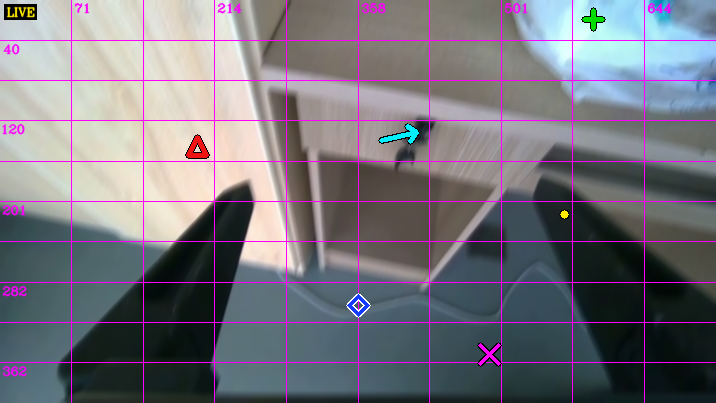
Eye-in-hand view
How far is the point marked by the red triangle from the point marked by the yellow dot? Roughly 449 mm in a straight line.
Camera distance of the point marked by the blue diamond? 901 mm or so.
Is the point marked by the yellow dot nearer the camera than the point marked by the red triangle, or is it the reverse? The point marked by the yellow dot is closer to the camera.
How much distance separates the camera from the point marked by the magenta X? Estimated at 897 mm.
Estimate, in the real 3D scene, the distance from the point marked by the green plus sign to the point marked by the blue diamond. approx 741 mm
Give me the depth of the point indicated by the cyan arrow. Somewhere near 391 mm.
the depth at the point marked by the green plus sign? The point marked by the green plus sign sits about 316 mm away.
